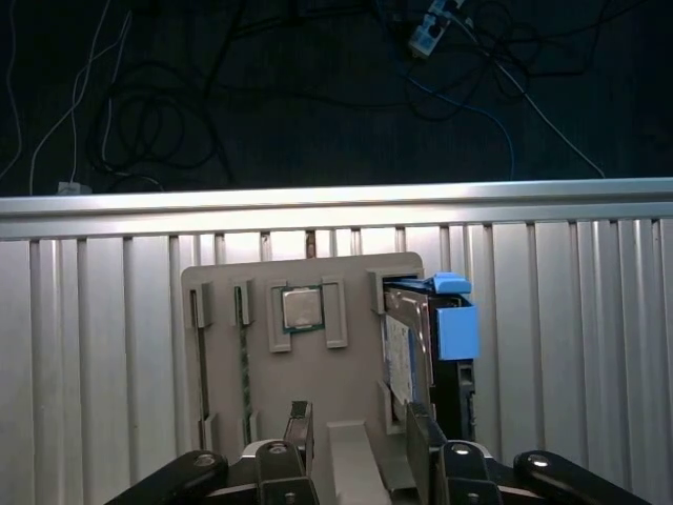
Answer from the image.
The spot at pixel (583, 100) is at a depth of 123.0 centimeters.
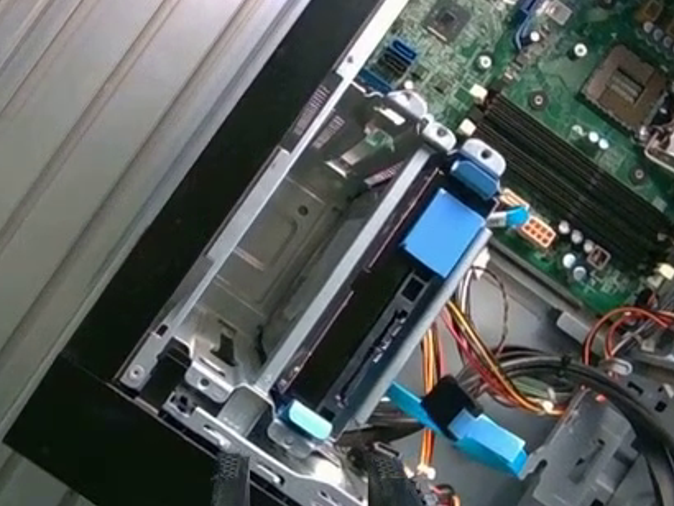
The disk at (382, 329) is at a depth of 24.0 centimeters.
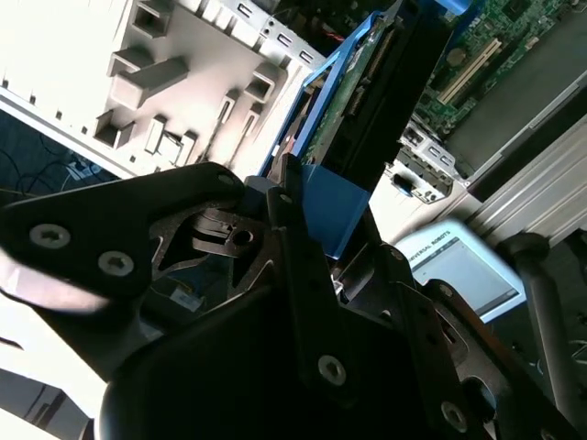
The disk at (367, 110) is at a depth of 13.5 centimeters.
